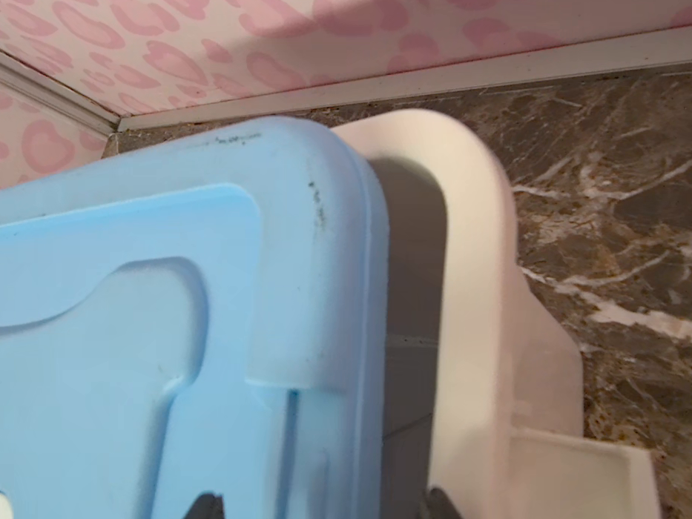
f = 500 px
Is the surface at (194, 18) less than 740 mm from the camera? Reply YES or NO.
YES.

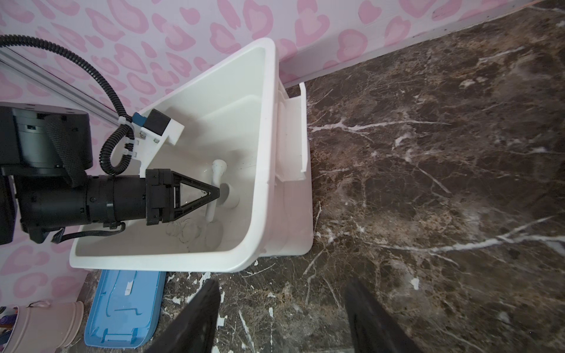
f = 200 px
Is the surface at (486, 64) less than 100 mm from the camera? Reply YES or NO.
NO.

